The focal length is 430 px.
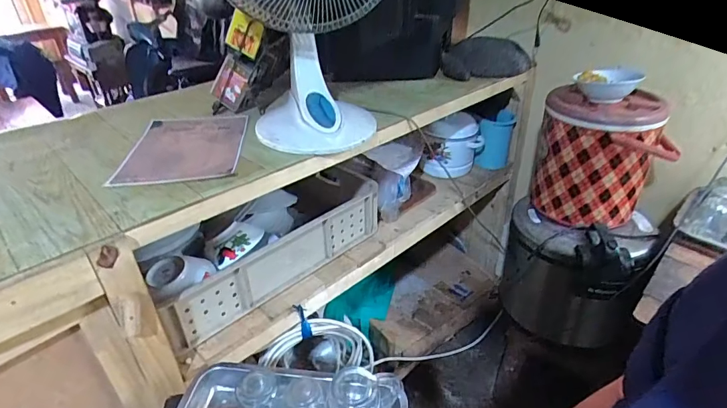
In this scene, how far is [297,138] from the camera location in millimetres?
810

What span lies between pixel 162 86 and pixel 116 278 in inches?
81.37

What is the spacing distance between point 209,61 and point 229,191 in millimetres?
2213

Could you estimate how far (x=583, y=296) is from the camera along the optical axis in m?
1.079

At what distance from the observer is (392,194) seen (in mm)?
1288

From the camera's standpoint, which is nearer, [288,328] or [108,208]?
[108,208]

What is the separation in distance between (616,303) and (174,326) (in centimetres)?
99.8

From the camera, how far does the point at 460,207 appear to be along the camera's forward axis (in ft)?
4.324

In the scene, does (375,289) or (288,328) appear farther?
(375,289)

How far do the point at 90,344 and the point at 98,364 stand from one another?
2.04 inches

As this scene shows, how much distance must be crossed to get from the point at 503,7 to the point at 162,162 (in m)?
1.166

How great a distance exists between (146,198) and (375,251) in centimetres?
56.4

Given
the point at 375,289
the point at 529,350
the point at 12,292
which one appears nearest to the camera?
the point at 12,292

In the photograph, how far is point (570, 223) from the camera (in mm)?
1155

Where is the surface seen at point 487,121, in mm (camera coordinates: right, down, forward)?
(409, -272, 1415)

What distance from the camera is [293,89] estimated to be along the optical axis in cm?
89.7

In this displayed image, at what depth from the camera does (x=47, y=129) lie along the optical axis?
2.880 ft

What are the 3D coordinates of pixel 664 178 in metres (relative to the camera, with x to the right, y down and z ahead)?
(0.824, -0.069, 1.176)

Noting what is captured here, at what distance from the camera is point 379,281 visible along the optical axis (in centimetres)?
159.9

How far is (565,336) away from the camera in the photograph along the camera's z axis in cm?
119.2

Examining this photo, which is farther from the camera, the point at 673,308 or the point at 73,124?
the point at 73,124

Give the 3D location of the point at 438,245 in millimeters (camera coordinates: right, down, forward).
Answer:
(304, 169, 1733)

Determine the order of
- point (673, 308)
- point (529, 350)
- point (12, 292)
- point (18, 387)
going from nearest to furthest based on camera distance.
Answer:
point (673, 308), point (12, 292), point (18, 387), point (529, 350)
